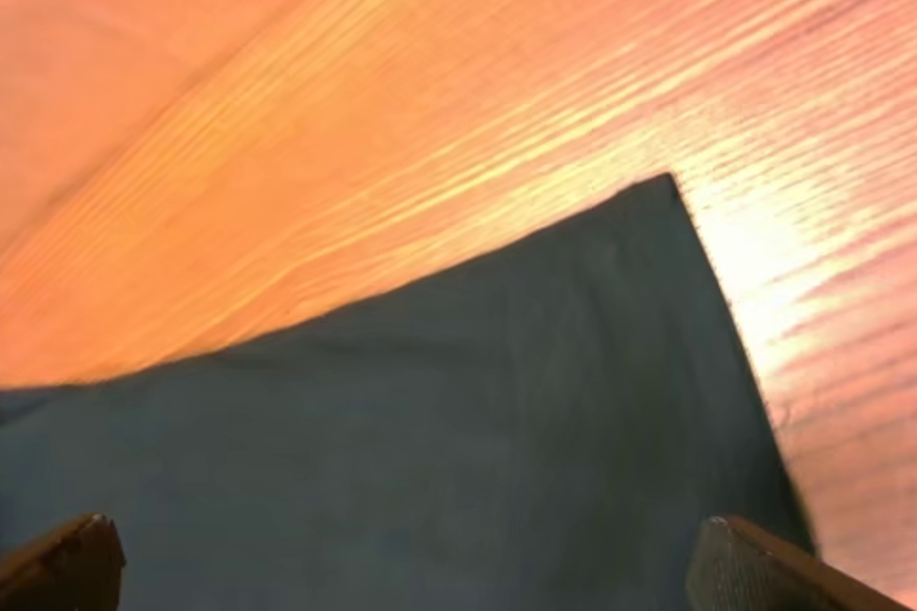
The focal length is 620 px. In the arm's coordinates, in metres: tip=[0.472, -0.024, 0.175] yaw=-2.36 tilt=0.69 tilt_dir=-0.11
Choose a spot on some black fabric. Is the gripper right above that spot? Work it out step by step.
Black fabric: pixel (413, 483)
Spot straight below the gripper: (603, 440)
Gap right in the picture ≈ -0.090 m
Gap up in the picture ≈ -0.025 m
Picture right, in the arm's axes = (cos(yaw), sin(yaw)) = (cos(-2.36), sin(-2.36)) = (-0.710, -0.704)
Picture up, in the arm's axes = (-sin(yaw), cos(yaw)) = (0.704, -0.710)
Move = gap right * picture right + gap up * picture up = -0.090 * (-0.710, -0.704) + (-0.025) * (0.704, -0.710) = (0.046, 0.081) m
Goal = tip + move = (0.472, -0.024) + (0.046, 0.081) = (0.518, 0.057) m
Length of the move = sqrt(0.046^2 + 0.081^2) = 0.093 m
Lined up (within 0.02 m)? 0.093 >= 0.02, so no
